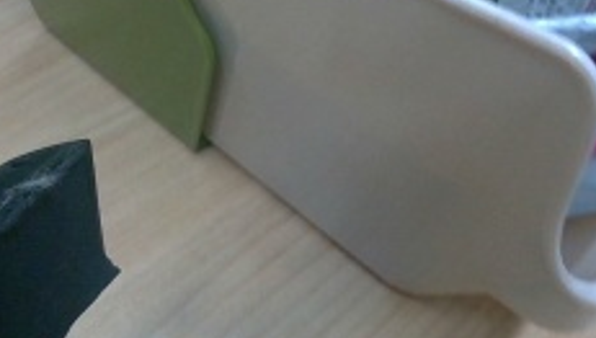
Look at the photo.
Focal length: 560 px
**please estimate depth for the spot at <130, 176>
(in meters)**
The distance from the camera to the spot at <130, 176> is 0.212 meters.

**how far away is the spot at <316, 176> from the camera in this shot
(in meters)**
The camera is separated from the spot at <316, 176> by 0.162 meters.

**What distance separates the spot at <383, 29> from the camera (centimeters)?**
From the lens, the spot at <383, 29> is about 10.1 centimeters away.

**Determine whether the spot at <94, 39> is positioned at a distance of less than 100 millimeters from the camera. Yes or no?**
no

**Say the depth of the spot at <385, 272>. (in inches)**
The range from the camera to the spot at <385, 272> is 6.8 inches.

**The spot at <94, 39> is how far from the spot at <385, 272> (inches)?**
The estimated distance from the spot at <94, 39> to the spot at <385, 272> is 5.7 inches.

